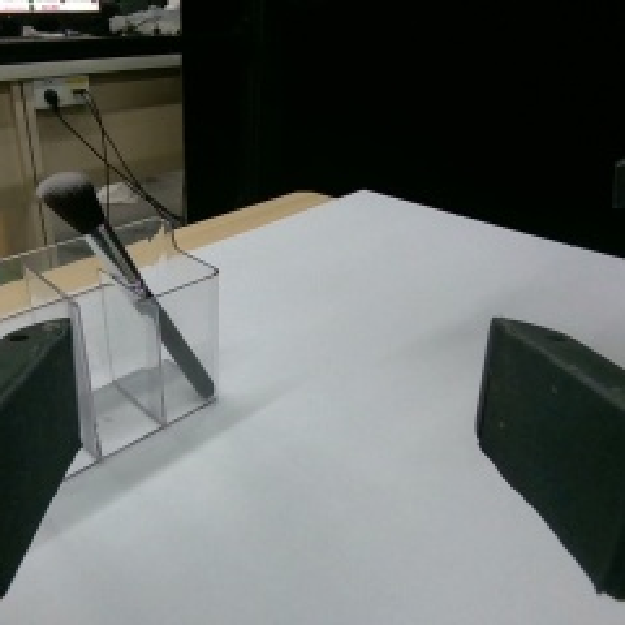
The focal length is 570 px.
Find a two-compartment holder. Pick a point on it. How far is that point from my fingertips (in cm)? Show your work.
Where the fingertips would meet: pixel (282, 349), depth ≈ 11.4 cm
Two-compartment holder: pixel (45, 285), depth ≈ 27.9 cm
Forward = object depth - fingertip depth = 27.9 - 11.4 = 16.5 cm
Right of the fingertips ≈ -10.3 cm
Down from the fingertips ≈ -2.1 cm
Straight-line distance = sqrt(forward^2 + right^2 + down^2) = sqrt(16.5^2 + (-10.3)^2 + (-2.1)^2) = 19.6 cm
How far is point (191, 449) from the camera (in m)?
0.311
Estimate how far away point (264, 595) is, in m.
0.234
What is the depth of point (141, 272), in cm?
33.5
